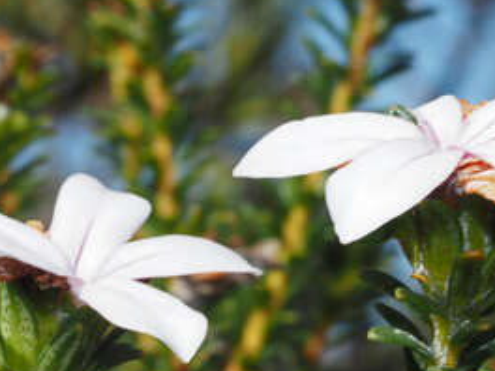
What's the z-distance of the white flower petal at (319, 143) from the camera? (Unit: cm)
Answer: 11.2 cm.
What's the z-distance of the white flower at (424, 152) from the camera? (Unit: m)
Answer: 0.109 m.
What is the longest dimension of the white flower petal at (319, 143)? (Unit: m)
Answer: 0.015 m.
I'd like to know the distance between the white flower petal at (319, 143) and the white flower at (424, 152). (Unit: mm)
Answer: 9 mm.
